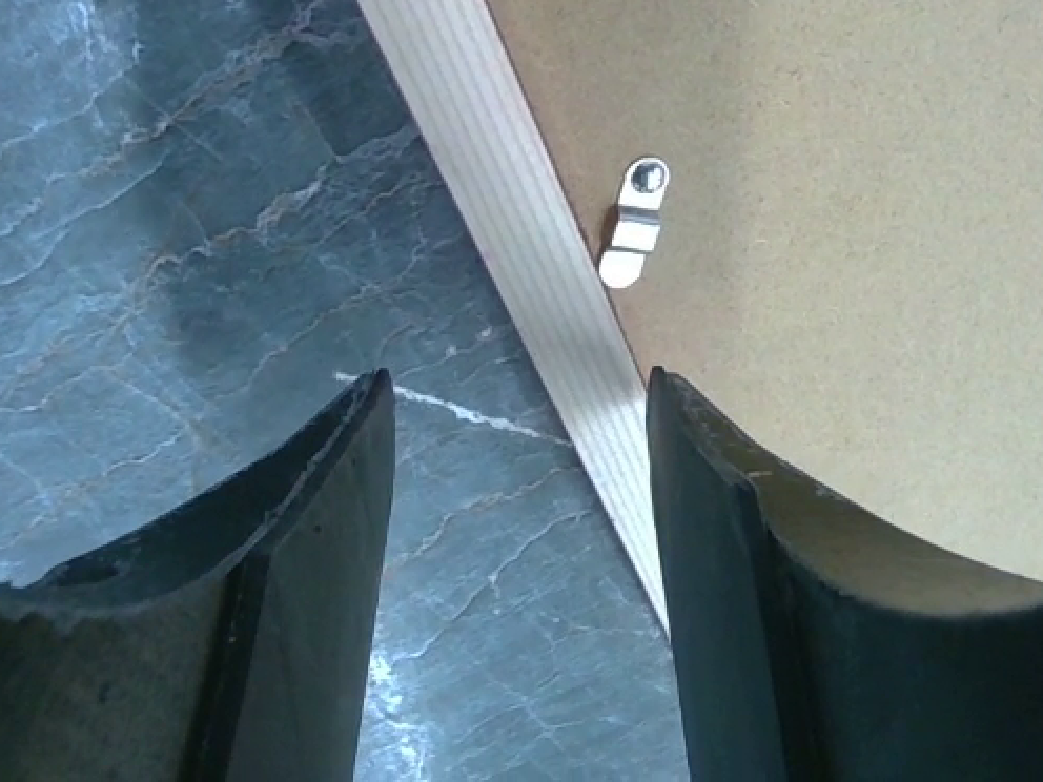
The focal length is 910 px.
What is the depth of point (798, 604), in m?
0.068
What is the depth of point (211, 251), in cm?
14.7
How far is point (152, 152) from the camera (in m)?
0.138
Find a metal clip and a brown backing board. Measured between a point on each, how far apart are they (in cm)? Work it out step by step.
Metal clip: pixel (646, 177), depth ≈ 15.2 cm
Brown backing board: pixel (987, 19), depth ≈ 15.4 cm
Offset in the image plane ≈ 6.5 cm
Depth offset = 15.4 − 15.2 = 0.2 cm
Straight-line distance = √(offset in the image plane² + depth offset²) = √(6.5² + 0.2²) = 6.5 cm
